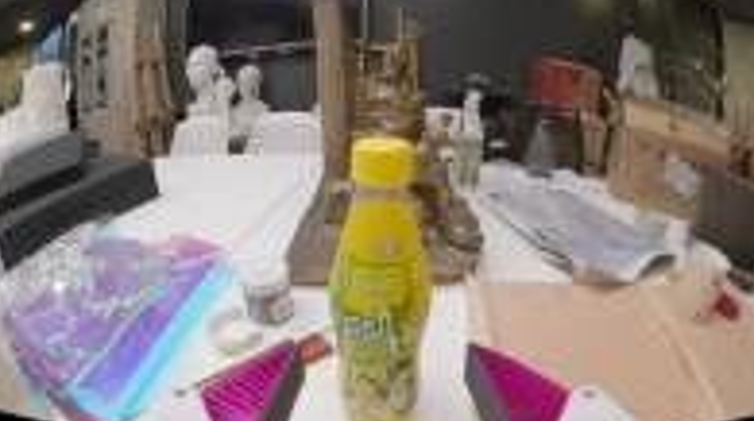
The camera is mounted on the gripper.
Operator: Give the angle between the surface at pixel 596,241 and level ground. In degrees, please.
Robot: 6
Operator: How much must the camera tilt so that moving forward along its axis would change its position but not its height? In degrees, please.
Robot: 23
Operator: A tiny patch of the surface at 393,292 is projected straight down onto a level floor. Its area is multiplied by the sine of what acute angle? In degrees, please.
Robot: 17
